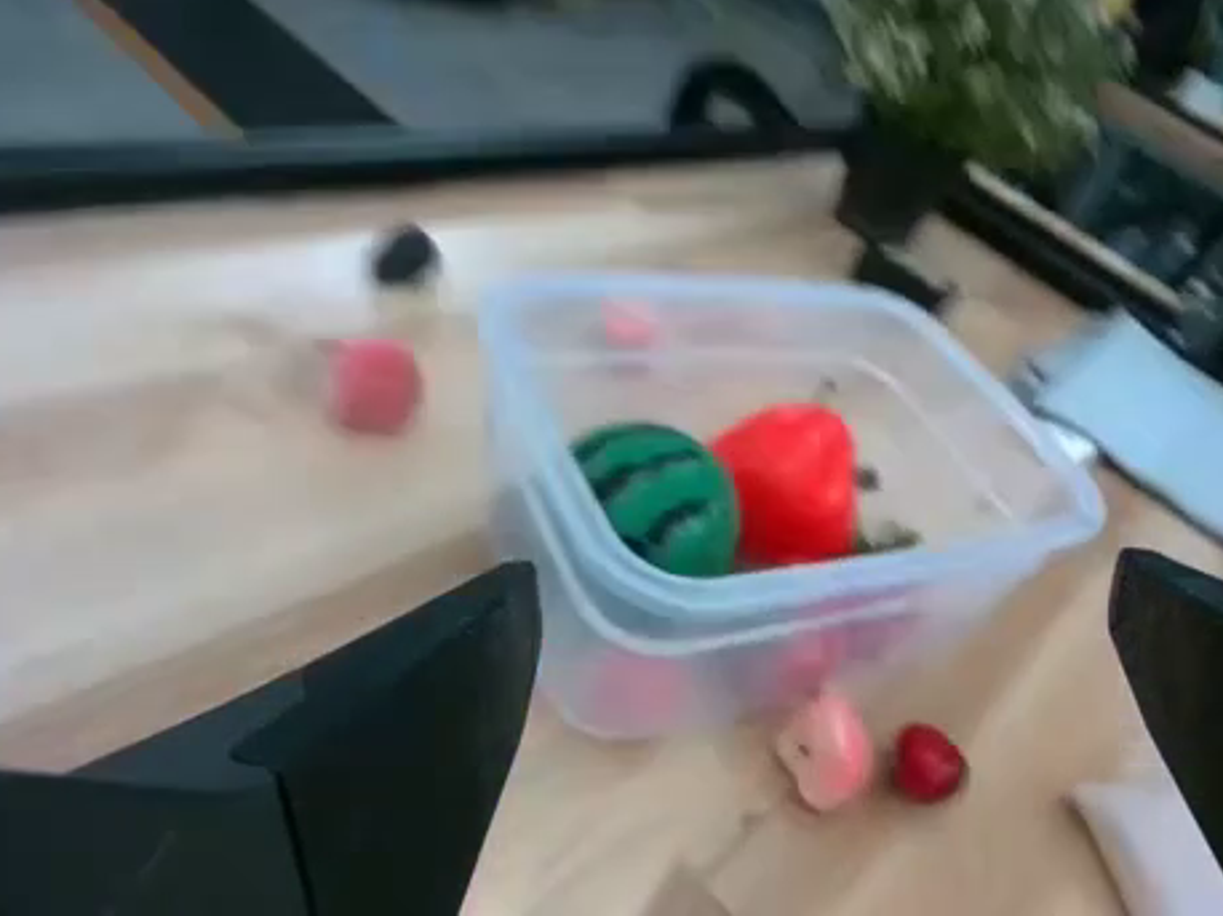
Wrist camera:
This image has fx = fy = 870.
Prompt: What's the small red cherry at (927, 773)'s width? No need to be exact. Write numbers in words.
Response: Twenty-one millimetres.

Prompt: Checking: how far is the small red cherry at (927, 773) from my camera right now? No need to be exact. Write numbers in words.
Response: Two hundred fifty-one millimetres.

